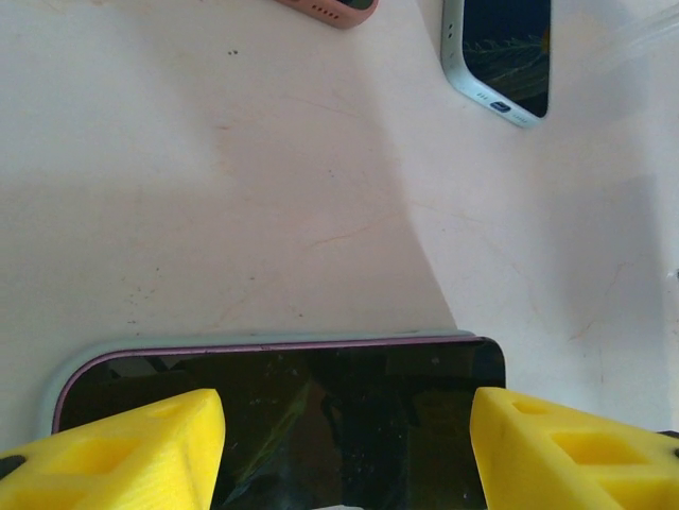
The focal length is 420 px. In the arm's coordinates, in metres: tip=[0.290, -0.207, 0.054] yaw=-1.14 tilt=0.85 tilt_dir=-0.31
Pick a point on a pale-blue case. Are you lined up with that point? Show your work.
Pale-blue case: at (451, 43)
Spot straight below the gripper: (280, 390)
Gap right in the image: about 0.079 m
Gap up in the image: about 0.136 m
Image right, in the arm's axes = (cos(yaw), sin(yaw)) = (cos(-1.14), sin(-1.14)) = (0.418, -0.909)
Image up, in the arm's axes = (-sin(yaw), cos(yaw)) = (0.909, 0.418)
Move = gap right * image right + gap up * image up = 0.079 * (0.418, -0.909) + 0.136 * (0.909, 0.418) = (0.157, -0.015) m
Target = tip + move = (0.290, -0.207) + (0.157, -0.015) = (0.447, -0.222) m
Distance to move = sqrt(0.157^2 + (-0.015)^2) = 0.158 m
Lined up (within 0.02 m)? 0.158 >= 0.02, so no
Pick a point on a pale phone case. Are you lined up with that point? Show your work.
Pale phone case: at (70, 372)
Spot straight below the gripper: (280, 390)
Gap right in the image: about -0.051 m
Gap up in the image: about 0.008 m
Image right, in the arm's axes = (cos(yaw), sin(yaw)) = (cos(-1.14), sin(-1.14)) = (0.418, -0.909)
Image up, in the arm's axes = (-sin(yaw), cos(yaw)) = (0.909, 0.418)
Move = gap right * image right + gap up * image up = -0.051 * (0.418, -0.909) + 0.008 * (0.909, 0.418) = (-0.014, 0.050) m
Target = tip + move = (0.290, -0.207) + (-0.014, 0.050) = (0.276, -0.157) m
Distance to move = sqrt((-0.014)^2 + 0.050^2) = 0.052 m
Lined up (within 0.02 m)? 0.052 >= 0.02, so no
